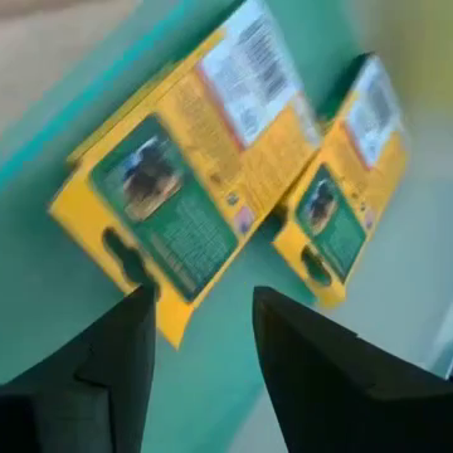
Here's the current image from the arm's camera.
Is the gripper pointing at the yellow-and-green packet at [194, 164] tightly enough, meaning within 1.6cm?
No
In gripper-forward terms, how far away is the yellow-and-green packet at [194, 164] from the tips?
Roughly 4.4cm ahead of the tips.
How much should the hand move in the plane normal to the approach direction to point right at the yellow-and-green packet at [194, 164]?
The gripper should go 0.1cm to the left and 2.9cm up.
